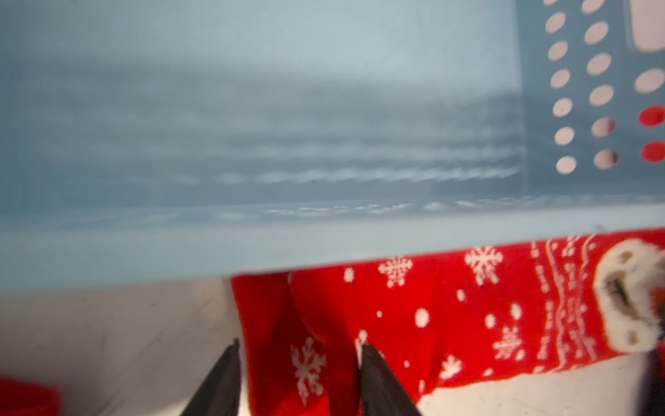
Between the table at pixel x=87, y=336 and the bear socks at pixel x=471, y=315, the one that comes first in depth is the table.
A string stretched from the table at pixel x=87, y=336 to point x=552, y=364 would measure 22cm.
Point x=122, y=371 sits 9cm from the camera.
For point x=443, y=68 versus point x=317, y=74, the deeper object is point x=443, y=68.
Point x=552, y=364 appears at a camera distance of 16cm.
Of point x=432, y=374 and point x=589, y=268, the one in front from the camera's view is point x=432, y=374.
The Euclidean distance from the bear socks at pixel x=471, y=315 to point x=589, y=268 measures 9cm.
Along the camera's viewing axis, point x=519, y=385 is 17cm out.
